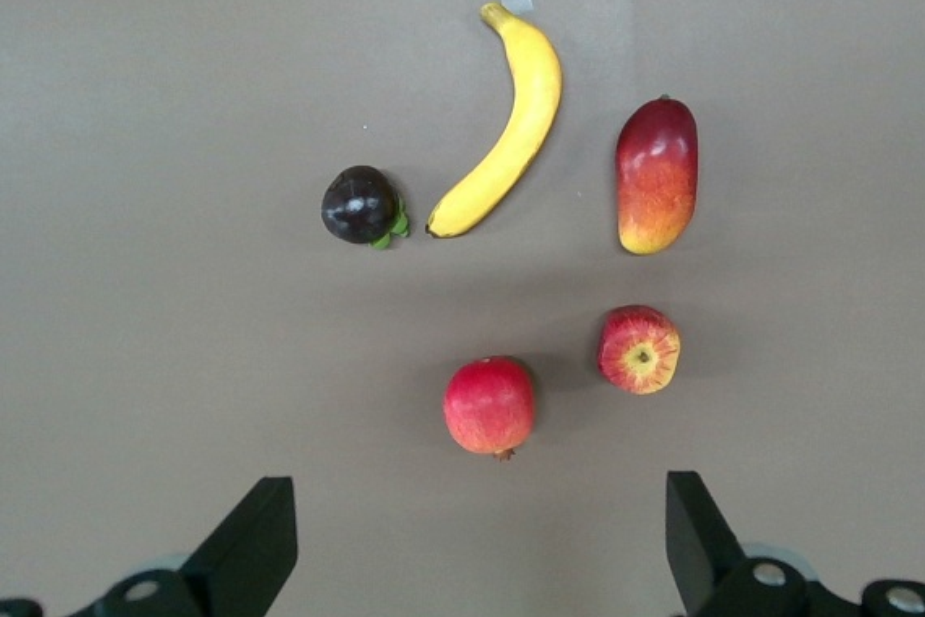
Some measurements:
(1) Tell me which way, left or right, the TCP should go for the apple near (640,345).
Solution: The apple near (640,345)? right.
(2) What advance is still needed to bring the fingertips level with the banana?
Solution: Still 33.3 centimeters.
(3) Forward distance along the gripper's pointing direction, fingertips to the pomegranate near (489,398)?
Solution: Something like 32.8 centimeters.
(4) Is the pointing axis of your fingers within 4 centimeters of the pomegranate near (489,398)?
Solution: nope
(5) Tell me how much farther the gripper must advance to line up with the apple near (640,345).
Solution: 32.2 centimeters forward.
(6) What's the planar correction from the current tool axis to the banana?
Solution: Approximately 1.9 centimeters to the right and 17.3 centimeters up.
